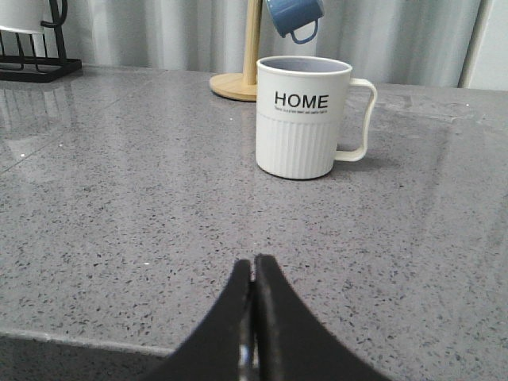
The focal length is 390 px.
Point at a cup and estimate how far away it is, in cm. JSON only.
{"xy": [302, 117], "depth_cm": 32.8}
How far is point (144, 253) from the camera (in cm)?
25.1
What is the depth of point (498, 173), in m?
0.390
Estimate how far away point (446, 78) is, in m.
0.737
